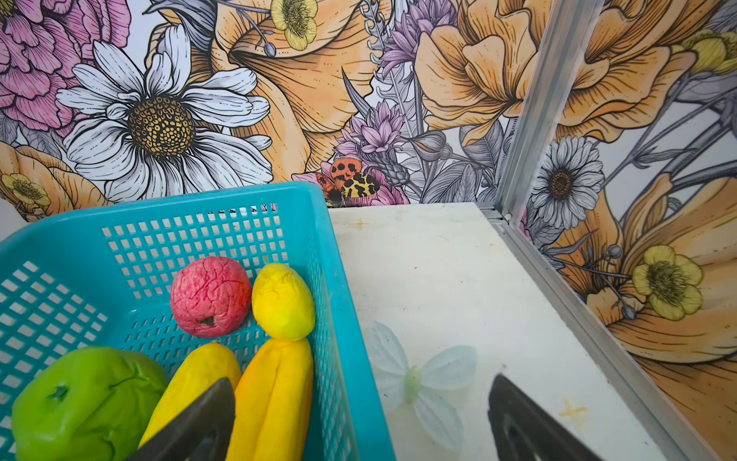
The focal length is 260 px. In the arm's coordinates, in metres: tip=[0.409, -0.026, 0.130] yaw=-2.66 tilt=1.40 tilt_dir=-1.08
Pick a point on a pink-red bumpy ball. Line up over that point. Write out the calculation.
Pink-red bumpy ball: at (211, 287)
Spot straight below the gripper: (365, 414)
Error right in the image ≈ -0.134 m
Error up in the image ≈ 0.109 m
Image right, in the arm's axes = (cos(yaw), sin(yaw)) = (cos(-2.66), sin(-2.66)) = (-0.886, -0.463)
Image up, in the arm's axes = (-sin(yaw), cos(yaw)) = (0.463, -0.886)
Move = error right × image right + error up × image up = -0.134 × (-0.886, -0.463) + 0.109 × (0.463, -0.886) = (0.169, -0.035) m
New position = tip + move = (0.409, -0.026) + (0.169, -0.035) = (0.578, -0.061) m
Distance to move = √(0.169² + (-0.035)²) = 0.173 m
Lined up before the move (within 0.02 m)? 0.173 ≥ 0.02, so no
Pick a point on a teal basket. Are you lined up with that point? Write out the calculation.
Teal basket: at (90, 266)
Spot straight below the gripper: (365, 414)
Error right in the image ≈ -0.273 m
Error up in the image ≈ 0.143 m
Image right, in the arm's axes = (cos(yaw), sin(yaw)) = (cos(-2.66), sin(-2.66)) = (-0.886, -0.463)
Image up, in the arm's axes = (-sin(yaw), cos(yaw)) = (0.463, -0.886)
Move = error right × image right + error up × image up = -0.273 × (-0.886, -0.463) + 0.143 × (0.463, -0.886) = (0.308, 0.000) m
New position = tip + move = (0.409, -0.026) + (0.308, 0.000) = (0.717, -0.026) m
Distance to move = √(0.308² + 0.000²) = 0.308 m
Lined up (within 0.02 m)? 0.308 ≥ 0.02, so no
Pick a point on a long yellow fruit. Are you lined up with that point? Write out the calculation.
Long yellow fruit: at (275, 386)
Spot straight below the gripper: (365, 414)
Error right in the image ≈ -0.064 m
Error up in the image ≈ 0.040 m
Image right, in the arm's axes = (cos(yaw), sin(yaw)) = (cos(-2.66), sin(-2.66)) = (-0.886, -0.463)
Image up, in the arm's axes = (-sin(yaw), cos(yaw)) = (0.463, -0.886)
Move = error right × image right + error up × image up = -0.064 × (-0.886, -0.463) + 0.040 × (0.463, -0.886) = (0.075, -0.006) m
New position = tip + move = (0.409, -0.026) + (0.075, -0.006) = (0.484, -0.032) m
Distance to move = √(0.075² + (-0.006)²) = 0.075 m
Lined up (within 0.02 m)? 0.075 ≥ 0.02, so no
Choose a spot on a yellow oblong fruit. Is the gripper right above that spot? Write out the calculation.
Yellow oblong fruit: at (282, 296)
Spot straight below the gripper: (365, 414)
Error right in the image ≈ -0.065 m
Error up in the image ≈ 0.092 m
Image right, in the arm's axes = (cos(yaw), sin(yaw)) = (cos(-2.66), sin(-2.66)) = (-0.886, -0.463)
Image up, in the arm's axes = (-sin(yaw), cos(yaw)) = (0.463, -0.886)
Move = error right × image right + error up × image up = -0.065 × (-0.886, -0.463) + 0.092 × (0.463, -0.886) = (0.100, -0.051) m
New position = tip + move = (0.409, -0.026) + (0.100, -0.051) = (0.509, -0.077) m
Distance to move = √(0.100² + (-0.051)²) = 0.112 m
Lined up (within 0.02 m)? 0.112 ≥ 0.02, so no
